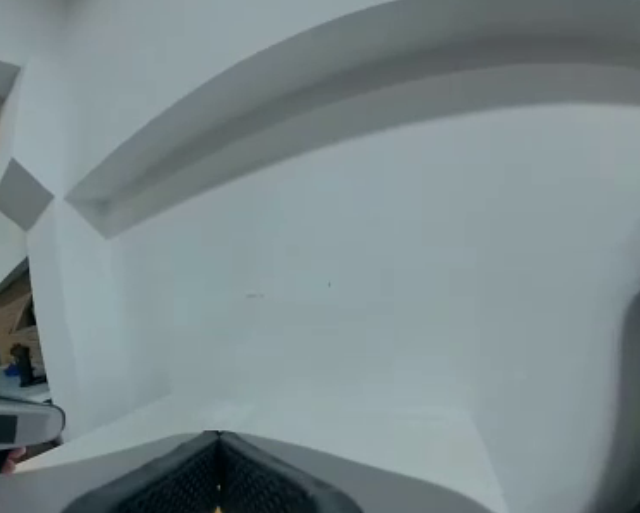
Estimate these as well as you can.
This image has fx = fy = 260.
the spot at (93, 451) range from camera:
29 centimetres
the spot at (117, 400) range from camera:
62 centimetres
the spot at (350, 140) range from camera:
53 centimetres
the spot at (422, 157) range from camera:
50 centimetres
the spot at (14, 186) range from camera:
50 centimetres
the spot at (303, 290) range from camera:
54 centimetres
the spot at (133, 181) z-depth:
69 centimetres
